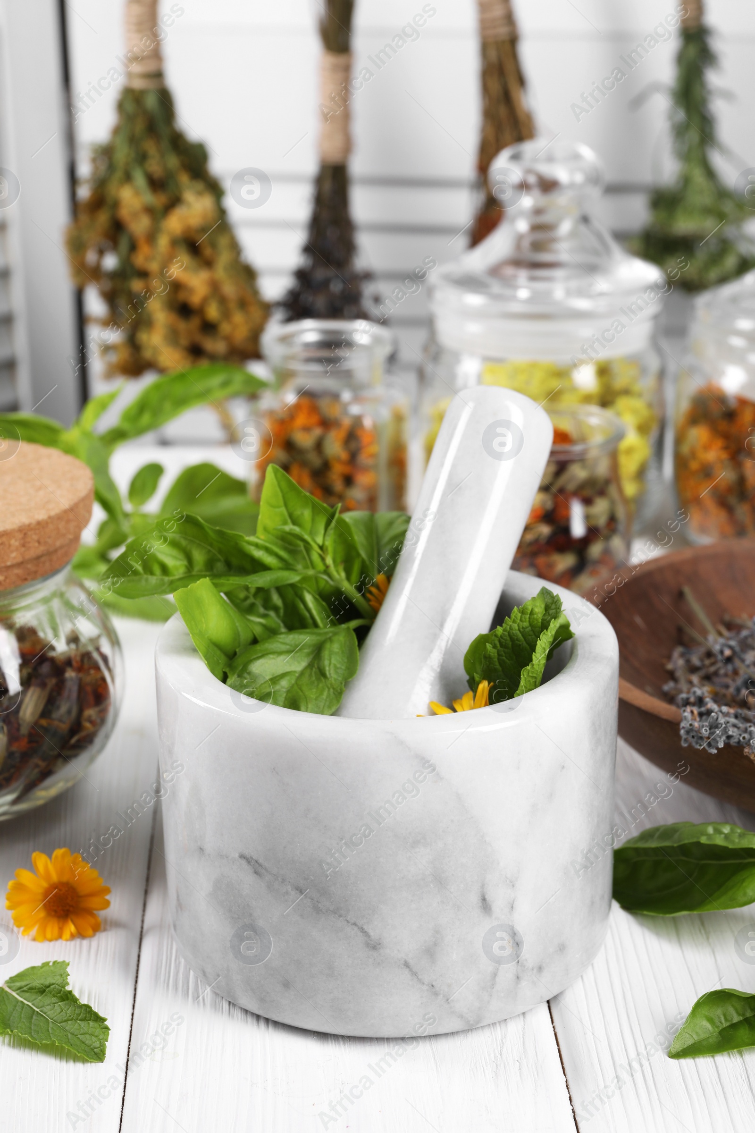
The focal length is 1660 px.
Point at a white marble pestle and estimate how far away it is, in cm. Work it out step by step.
Position in the image: (453, 553)
Endpoints: (387, 718), (516, 394)
Size in pixels = √((516 - 387)² + (718 - 394)²) = 349 px
Actual size ≈ 10.2 cm
Depth = focal length · actual size / size in pixels = 1660 · 10.2 / 349 = 48.5 cm
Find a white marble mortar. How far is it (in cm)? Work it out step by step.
Position in the image: (390, 843)
Endpoints: (170, 870), (611, 819)
Size in pixels = √((611 - 170)² + (870 - 819)²) = 444 px
Actual size ≈ 11.7 cm
Depth = focal length · actual size / size in pixels = 1660 · 11.7 / 444 = 43.7 cm
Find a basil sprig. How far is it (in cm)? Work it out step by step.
Position in the image: (268, 589)
Endpoints: (108, 571), (370, 605)
Size in pixels = √((370 - 108)² + (605 - 571)²) = 264 px
Actual size ≈ 7.6 cm
Depth = focal length · actual size / size in pixels = 1660 · 7.6 / 264 = 47.8 cm
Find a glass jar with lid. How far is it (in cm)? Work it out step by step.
Position in the image: (554, 312)
Endpoints: (499, 156), (639, 522)
Size in pixels = √((639 - 499)² + (522 - 156)²) = 392 px
Actual size ≈ 17.2 cm
Depth = focal length · actual size / size in pixels = 1660 · 17.2 / 392 = 72.8 cm
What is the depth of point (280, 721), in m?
0.42
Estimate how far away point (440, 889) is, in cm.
42.9
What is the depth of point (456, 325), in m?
0.72
